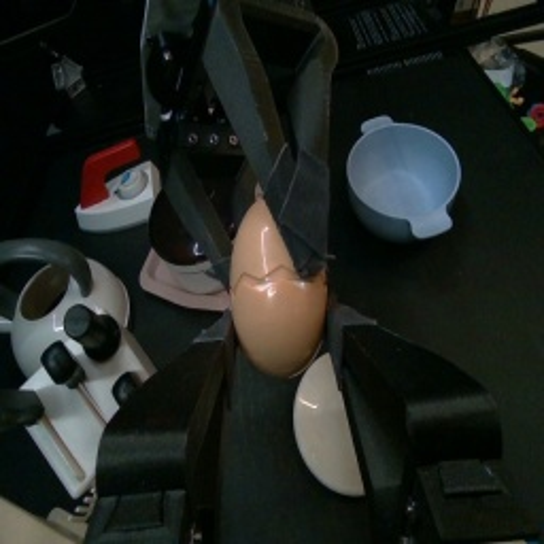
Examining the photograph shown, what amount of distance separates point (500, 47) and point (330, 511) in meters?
0.979

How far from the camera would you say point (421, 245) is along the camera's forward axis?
0.388 m

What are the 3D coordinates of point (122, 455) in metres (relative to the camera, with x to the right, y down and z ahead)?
(-0.032, 0.029, 0.070)

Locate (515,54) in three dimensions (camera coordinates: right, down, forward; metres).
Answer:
(0.620, -0.423, 0.845)

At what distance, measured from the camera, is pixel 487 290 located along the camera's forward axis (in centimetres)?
35.0

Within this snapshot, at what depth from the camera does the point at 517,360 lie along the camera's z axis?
31.3 cm

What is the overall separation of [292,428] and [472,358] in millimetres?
182

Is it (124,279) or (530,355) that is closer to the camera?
(530,355)

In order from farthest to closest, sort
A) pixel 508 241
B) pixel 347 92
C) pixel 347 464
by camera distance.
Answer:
pixel 347 92 > pixel 508 241 > pixel 347 464

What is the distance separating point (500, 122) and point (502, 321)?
25.0 cm

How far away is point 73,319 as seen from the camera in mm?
180

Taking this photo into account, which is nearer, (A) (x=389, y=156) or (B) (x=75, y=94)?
(A) (x=389, y=156)

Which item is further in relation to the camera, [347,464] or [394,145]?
[394,145]

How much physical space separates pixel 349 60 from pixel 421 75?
11.9 cm

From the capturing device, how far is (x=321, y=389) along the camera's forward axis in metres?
0.311

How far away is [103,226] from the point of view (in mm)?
471

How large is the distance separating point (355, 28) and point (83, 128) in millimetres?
535

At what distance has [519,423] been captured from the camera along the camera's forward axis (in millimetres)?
288

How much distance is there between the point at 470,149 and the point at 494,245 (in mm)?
126

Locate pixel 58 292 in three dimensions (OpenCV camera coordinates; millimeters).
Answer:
(-236, 15, 363)

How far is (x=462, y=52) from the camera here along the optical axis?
1.797 feet

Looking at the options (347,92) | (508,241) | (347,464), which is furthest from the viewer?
(347,92)

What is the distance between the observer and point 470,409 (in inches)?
2.88
